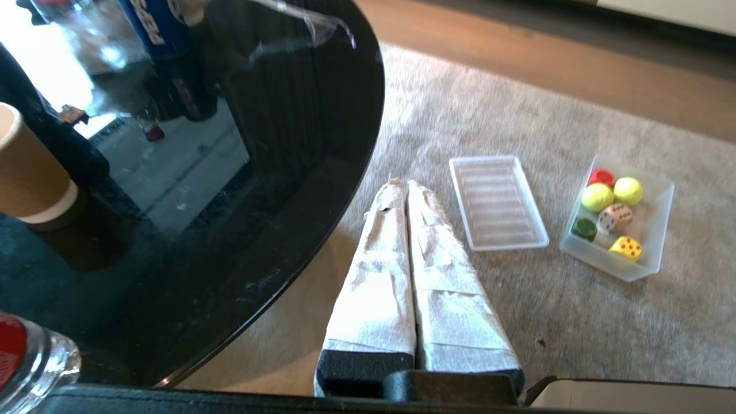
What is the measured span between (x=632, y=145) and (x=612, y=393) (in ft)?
2.782

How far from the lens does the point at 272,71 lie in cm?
52.6

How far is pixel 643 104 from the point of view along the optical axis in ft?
3.785

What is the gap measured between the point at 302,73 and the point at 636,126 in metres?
1.061

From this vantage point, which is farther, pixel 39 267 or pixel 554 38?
pixel 554 38

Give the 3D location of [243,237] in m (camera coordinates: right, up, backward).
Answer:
(-0.125, -0.024, -0.375)

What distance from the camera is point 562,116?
1120mm

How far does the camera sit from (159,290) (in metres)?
0.344

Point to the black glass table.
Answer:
[241, 172]

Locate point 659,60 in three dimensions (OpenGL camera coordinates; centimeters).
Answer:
(101.3, 53.2, -128.3)

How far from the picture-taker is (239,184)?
0.414 meters

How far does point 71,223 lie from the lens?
386 mm

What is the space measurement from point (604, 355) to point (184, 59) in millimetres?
924

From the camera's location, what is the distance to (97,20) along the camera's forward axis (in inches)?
19.84

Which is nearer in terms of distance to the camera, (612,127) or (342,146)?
(342,146)

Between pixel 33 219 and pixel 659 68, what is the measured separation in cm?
167.5

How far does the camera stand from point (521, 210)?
92.9cm

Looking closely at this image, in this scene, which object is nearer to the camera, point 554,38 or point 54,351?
point 54,351
